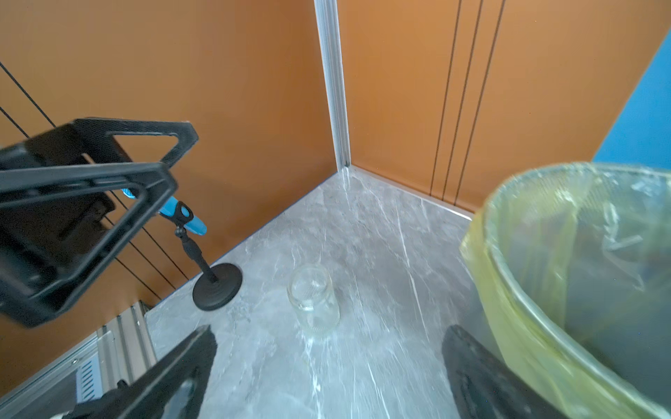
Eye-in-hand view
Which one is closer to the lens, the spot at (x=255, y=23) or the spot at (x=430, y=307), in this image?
The spot at (x=430, y=307) is the nearer one.

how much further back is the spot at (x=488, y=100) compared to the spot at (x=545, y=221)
My estimate is 18.9 cm.

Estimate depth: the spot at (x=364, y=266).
The spot at (x=364, y=266) sits about 55.2 cm away.

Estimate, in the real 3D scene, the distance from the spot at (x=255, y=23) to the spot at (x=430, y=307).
About 68.3 cm.

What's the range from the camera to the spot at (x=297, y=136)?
About 73.1 cm.

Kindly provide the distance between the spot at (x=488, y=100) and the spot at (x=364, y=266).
roughly 42.5 cm

